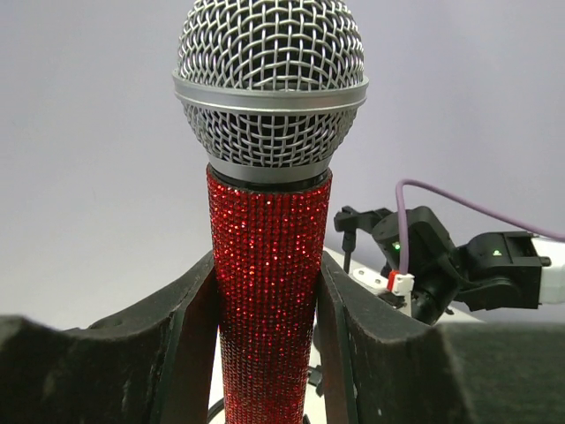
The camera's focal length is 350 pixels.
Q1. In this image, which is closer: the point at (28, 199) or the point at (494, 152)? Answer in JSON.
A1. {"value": "point at (28, 199)"}

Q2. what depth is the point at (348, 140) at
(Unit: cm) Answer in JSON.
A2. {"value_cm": 87.5}

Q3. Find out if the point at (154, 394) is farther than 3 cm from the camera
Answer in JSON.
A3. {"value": true}

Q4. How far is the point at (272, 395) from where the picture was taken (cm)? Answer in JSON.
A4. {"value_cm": 13.5}

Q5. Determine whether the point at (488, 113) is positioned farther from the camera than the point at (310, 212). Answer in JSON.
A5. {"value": true}

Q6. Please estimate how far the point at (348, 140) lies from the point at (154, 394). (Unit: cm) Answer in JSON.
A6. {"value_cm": 85.8}

